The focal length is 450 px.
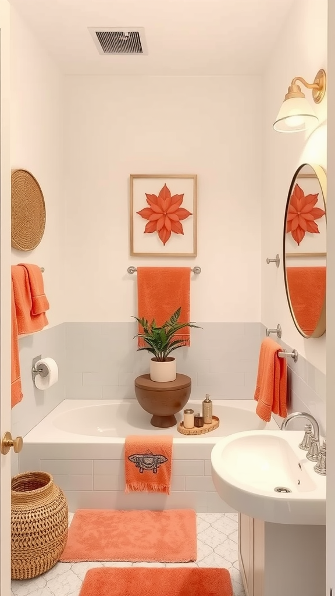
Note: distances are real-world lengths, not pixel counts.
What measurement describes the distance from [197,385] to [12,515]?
1.65m

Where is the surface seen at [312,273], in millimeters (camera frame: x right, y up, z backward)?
(613, 102, -1910)

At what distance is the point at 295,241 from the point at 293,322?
44 cm

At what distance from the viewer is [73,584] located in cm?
201

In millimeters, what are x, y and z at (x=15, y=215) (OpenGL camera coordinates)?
(-787, 429, -2338)

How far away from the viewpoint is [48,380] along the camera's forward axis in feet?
8.55

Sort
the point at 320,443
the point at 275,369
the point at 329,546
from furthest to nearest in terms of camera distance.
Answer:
1. the point at 275,369
2. the point at 320,443
3. the point at 329,546

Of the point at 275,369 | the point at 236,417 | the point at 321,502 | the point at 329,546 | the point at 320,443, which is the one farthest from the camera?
the point at 236,417

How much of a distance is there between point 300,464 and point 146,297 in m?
1.86

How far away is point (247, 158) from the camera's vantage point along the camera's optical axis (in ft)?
10.6

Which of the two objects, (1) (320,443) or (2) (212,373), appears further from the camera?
(2) (212,373)

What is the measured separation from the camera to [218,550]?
2246 millimetres

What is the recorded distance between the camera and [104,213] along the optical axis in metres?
3.29

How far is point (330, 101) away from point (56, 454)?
236cm

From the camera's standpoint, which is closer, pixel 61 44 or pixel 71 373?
pixel 61 44

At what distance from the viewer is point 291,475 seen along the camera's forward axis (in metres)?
1.62

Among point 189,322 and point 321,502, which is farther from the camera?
point 189,322

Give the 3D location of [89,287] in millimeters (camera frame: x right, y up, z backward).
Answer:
(-574, 75, -3314)

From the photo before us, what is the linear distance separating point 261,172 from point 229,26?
38.9 inches

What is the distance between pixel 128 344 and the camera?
3312 millimetres

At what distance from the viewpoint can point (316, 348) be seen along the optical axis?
6.37ft

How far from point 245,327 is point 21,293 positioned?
5.49ft

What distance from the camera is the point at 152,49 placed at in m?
2.82
